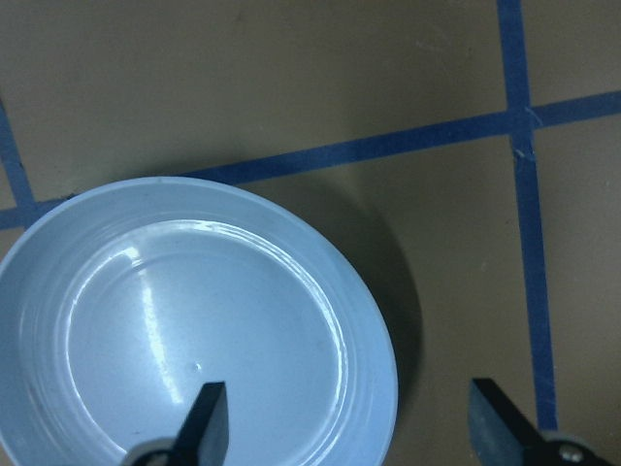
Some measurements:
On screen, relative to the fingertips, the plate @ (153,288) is higher.
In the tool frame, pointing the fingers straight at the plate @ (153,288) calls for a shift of 9.1 cm to the left and 2.5 cm up.
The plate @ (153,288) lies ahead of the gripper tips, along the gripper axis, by 6.4 cm.
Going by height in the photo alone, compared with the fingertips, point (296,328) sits higher.
